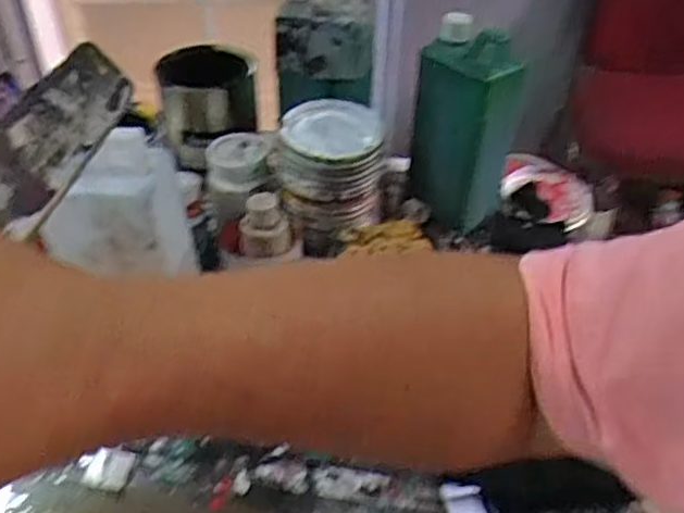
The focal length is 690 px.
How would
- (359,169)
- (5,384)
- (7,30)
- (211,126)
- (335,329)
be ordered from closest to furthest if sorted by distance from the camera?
1. (5,384)
2. (335,329)
3. (359,169)
4. (211,126)
5. (7,30)

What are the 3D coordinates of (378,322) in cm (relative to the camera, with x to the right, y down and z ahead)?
(1.5, 2.6, 27.4)

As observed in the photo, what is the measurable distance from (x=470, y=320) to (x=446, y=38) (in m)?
0.469

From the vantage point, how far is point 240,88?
0.735 meters

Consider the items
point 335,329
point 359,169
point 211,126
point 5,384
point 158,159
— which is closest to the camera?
point 5,384

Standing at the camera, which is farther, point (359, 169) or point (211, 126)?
point (211, 126)

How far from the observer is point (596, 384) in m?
0.280

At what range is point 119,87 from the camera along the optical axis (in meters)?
0.288

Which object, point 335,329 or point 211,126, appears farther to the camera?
point 211,126

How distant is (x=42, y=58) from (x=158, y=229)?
183.7cm

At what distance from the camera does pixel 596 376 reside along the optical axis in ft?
0.918

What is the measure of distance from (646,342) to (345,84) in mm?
497

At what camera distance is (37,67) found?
6.713 feet

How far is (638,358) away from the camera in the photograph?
27.2 centimetres

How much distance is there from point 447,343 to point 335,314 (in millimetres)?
50

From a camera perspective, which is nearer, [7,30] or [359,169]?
[359,169]

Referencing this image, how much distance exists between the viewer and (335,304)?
0.268m

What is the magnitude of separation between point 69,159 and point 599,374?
220 mm

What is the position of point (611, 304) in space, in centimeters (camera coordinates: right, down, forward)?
(10.8, 2.0, 28.5)

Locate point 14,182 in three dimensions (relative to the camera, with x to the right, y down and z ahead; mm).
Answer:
(-109, -25, 225)

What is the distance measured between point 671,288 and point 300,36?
489 millimetres

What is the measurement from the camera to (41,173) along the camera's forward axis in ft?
0.774

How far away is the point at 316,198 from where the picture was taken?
668 mm
